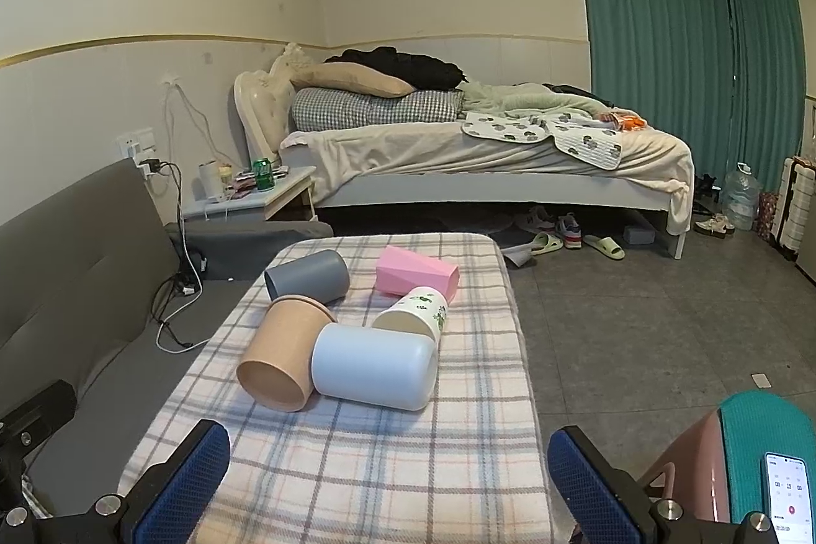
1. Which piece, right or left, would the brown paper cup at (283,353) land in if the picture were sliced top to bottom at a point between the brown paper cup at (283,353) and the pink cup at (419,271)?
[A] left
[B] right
[A]
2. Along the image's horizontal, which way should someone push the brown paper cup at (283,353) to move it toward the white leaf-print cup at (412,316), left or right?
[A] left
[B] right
[B]
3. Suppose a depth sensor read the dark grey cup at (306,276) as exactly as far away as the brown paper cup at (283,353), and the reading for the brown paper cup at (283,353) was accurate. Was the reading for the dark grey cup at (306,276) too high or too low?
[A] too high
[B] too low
[B]
